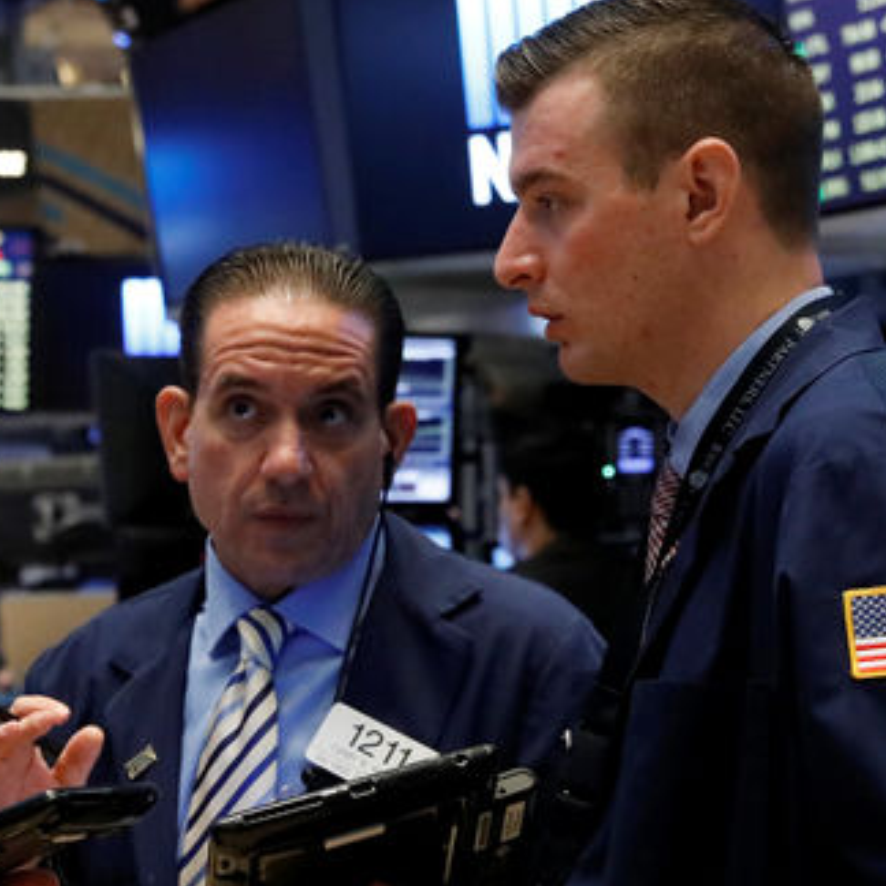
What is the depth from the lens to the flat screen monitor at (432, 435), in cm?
469.5
